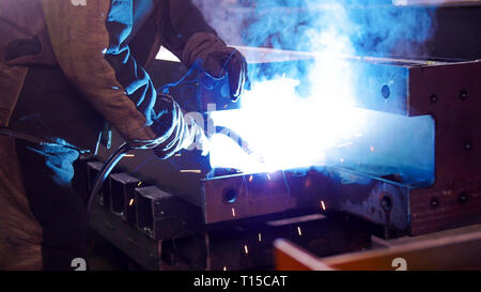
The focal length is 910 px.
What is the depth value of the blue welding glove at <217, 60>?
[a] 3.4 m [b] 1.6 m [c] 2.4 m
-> c
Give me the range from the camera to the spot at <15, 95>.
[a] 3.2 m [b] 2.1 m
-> b
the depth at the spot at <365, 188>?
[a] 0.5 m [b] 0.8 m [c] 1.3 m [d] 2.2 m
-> d
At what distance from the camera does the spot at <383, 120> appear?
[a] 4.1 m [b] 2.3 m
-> b
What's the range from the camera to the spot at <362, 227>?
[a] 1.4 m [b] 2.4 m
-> b
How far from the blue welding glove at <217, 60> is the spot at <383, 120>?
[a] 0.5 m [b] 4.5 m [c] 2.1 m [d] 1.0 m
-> a
